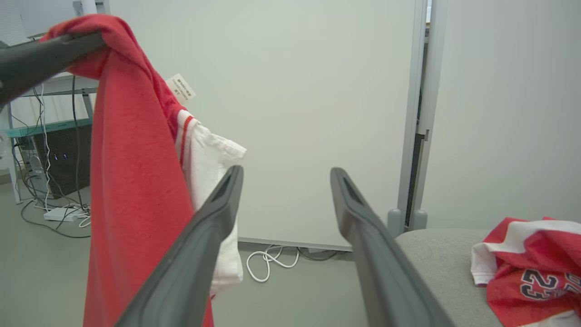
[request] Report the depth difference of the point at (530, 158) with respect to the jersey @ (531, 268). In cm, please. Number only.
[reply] 35.6
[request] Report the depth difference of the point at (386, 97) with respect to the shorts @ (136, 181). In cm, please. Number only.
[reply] 50.0
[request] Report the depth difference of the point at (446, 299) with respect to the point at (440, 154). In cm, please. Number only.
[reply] -35.5
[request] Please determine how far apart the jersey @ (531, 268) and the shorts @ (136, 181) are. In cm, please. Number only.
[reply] 38.8
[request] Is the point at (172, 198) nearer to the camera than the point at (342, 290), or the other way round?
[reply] point at (172, 198)
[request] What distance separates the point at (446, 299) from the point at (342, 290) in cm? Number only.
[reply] 49.0
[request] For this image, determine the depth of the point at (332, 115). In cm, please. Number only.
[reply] 67.3
